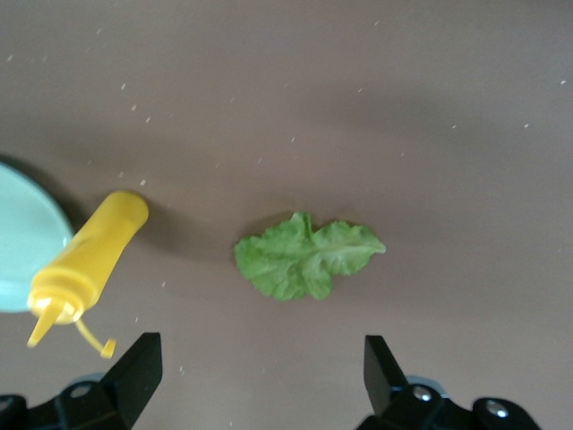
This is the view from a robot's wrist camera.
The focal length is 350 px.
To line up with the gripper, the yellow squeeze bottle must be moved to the right in this image.
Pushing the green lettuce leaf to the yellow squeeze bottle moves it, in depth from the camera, closer
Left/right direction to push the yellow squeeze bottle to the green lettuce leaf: right.
